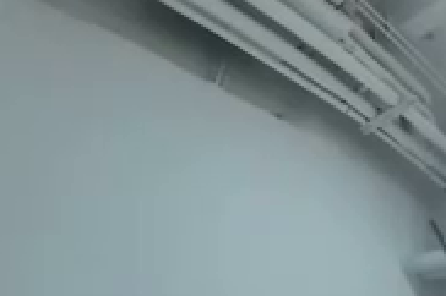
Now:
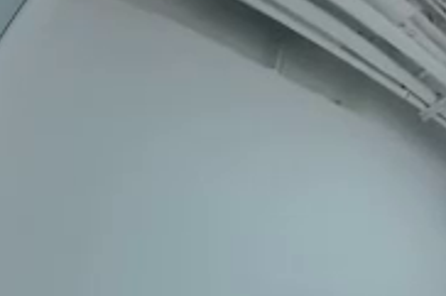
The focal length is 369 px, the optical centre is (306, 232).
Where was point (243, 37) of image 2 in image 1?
[184, 51]
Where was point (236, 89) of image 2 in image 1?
[174, 102]
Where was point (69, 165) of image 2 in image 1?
[2, 178]
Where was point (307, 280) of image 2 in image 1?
[244, 294]
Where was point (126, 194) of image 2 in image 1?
[58, 208]
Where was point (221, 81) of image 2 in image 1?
[159, 95]
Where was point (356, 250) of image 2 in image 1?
[295, 264]
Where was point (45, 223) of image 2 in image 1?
out of view
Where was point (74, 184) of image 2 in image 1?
[6, 198]
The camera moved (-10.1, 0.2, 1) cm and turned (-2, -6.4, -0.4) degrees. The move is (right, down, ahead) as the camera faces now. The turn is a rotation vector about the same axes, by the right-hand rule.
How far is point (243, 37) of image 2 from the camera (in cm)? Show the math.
Match in image 1: (184, 51)
Lens distortion: too large to triangulate
Estimated depth: about 176.7 cm
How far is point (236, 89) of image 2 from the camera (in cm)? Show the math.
Match in image 1: (174, 102)
Lens distortion: too large to triangulate
Estimated depth: about 167.5 cm
